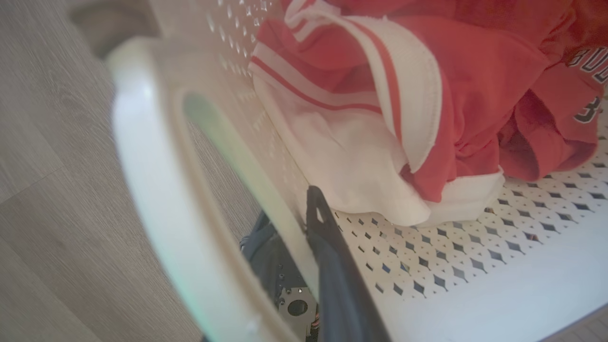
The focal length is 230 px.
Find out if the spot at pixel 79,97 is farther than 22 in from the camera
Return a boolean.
False

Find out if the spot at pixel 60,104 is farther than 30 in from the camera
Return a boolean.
False

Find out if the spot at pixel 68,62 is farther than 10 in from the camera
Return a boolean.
True

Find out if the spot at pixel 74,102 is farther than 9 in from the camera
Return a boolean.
True

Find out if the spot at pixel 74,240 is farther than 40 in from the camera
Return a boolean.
False

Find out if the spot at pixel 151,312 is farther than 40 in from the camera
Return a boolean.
False

